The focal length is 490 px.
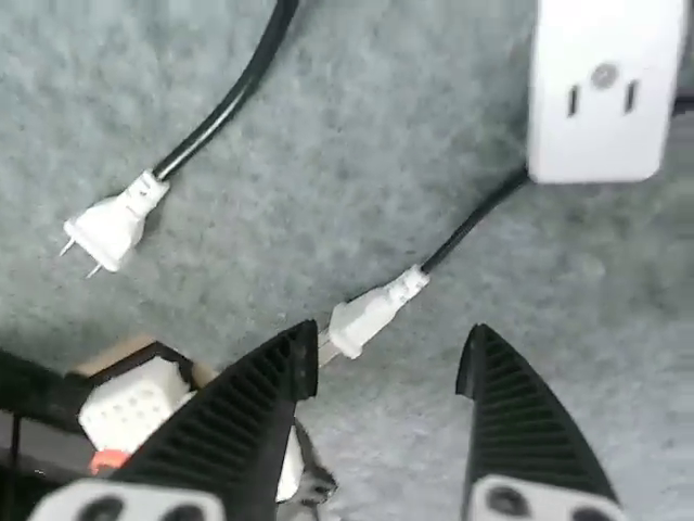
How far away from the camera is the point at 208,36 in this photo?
143 millimetres

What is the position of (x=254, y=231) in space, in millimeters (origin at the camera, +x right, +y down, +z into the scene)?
(-37, -11, 178)

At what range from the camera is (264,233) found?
177 millimetres

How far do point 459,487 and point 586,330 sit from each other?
112 millimetres

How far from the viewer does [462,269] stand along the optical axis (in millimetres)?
176

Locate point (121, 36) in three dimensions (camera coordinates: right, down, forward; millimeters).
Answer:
(-70, -67, 145)

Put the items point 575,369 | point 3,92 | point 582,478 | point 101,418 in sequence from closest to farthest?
point 582,478
point 3,92
point 575,369
point 101,418

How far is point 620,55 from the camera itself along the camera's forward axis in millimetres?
112

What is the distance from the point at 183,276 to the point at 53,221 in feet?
0.168

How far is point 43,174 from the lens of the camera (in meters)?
0.174

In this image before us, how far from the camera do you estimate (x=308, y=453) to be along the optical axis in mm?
246

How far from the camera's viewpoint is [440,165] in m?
0.156

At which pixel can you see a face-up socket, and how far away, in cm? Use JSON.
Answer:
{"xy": [596, 98], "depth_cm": 11.8}

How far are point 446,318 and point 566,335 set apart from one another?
4.6 centimetres

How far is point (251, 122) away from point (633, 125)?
4.23 inches

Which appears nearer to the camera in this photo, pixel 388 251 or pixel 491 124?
pixel 491 124

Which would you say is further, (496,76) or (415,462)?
(415,462)

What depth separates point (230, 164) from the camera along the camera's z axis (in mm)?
164
